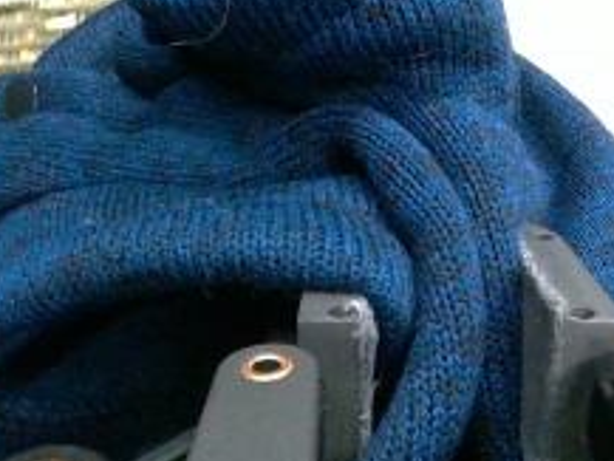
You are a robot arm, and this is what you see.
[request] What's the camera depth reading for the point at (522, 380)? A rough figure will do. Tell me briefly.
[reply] Roughly 9 cm from the viewpoint.
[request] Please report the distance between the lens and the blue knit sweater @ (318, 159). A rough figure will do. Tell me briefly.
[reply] Approximately 10 cm.
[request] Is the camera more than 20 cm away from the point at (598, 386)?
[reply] No.
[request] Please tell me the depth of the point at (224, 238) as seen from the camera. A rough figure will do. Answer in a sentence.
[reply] The depth is 9 cm.
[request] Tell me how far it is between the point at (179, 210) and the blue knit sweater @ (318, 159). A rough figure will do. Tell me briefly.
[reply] Best guess: 2 cm.
